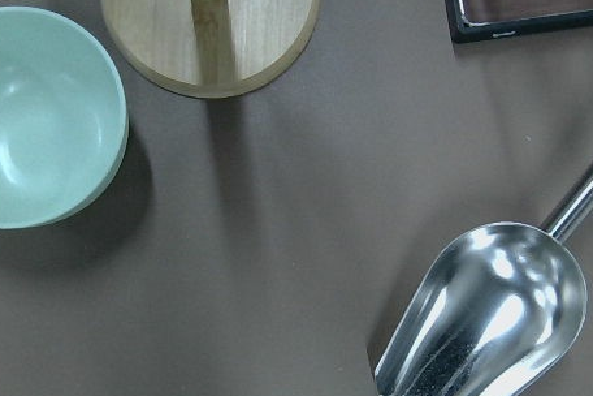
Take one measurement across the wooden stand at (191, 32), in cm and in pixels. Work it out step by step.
Physical size ≈ 13.5 cm
Edges: (111, 32), (311, 32)
Size in the image = 311 − 111 = 200 px
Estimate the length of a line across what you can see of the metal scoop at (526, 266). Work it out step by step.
Physical size ≈ 8.3 cm
Edges: (485, 225), (582, 322)
Size in the image = √((582 − 485)² + (322 − 225)²) = 137 px
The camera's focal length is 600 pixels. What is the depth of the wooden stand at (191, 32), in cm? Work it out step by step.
Depth = focal length × physical size ÷ size in the image = 600 × 13.5 ÷ 200 = 40.5 cm
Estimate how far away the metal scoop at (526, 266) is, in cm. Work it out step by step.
Depth = focal length × physical size ÷ size in the image = 600 × 8.3 ÷ 137 = 36.4 cm
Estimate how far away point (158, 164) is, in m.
0.409
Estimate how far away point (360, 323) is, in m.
0.405
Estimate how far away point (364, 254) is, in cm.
40.8
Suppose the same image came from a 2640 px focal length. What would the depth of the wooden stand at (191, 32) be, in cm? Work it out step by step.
Depth = focal length × physical size ÷ size in the image = 2640 × 13.5 ÷ 200 = 178.2 cm
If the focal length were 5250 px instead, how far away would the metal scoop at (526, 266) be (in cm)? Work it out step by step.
Depth = focal length × physical size ÷ size in the image = 5250 × 8.3 ÷ 137 = 318.1 cm
